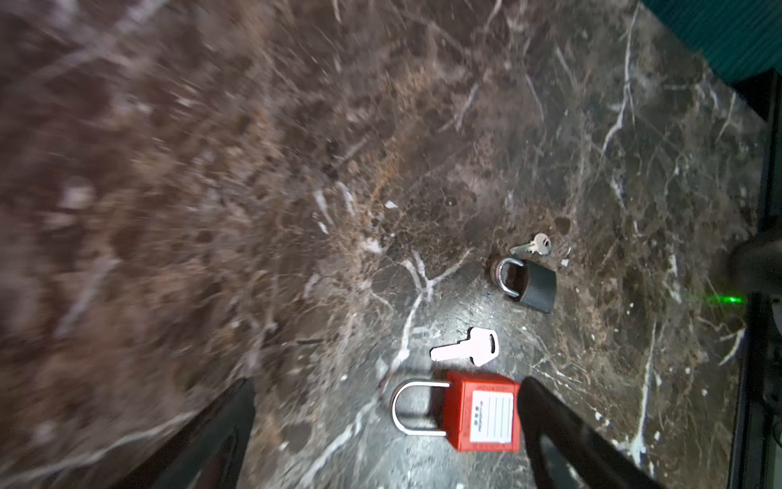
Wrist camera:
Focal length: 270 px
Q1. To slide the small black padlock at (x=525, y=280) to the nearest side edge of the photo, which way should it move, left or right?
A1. right

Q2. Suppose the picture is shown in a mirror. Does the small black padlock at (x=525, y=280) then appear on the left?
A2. yes

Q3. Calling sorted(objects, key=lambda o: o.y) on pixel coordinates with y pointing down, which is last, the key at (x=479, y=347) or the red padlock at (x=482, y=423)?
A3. the red padlock

